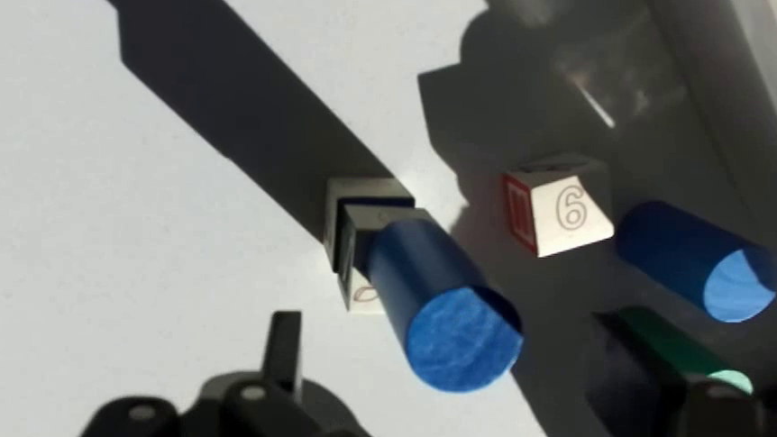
Query: Tell me how far it is between the cube near (557, 198) and the blue block near (706, 264). Use cm.
Result: 5.5 centimeters
Query: What would you say the width of the cube near (557, 198) is? Use cm.
Result: 3.8 centimeters
Query: what depth is the blue block near (706, 264) at
Use cm.
Result: 23.3 centimeters
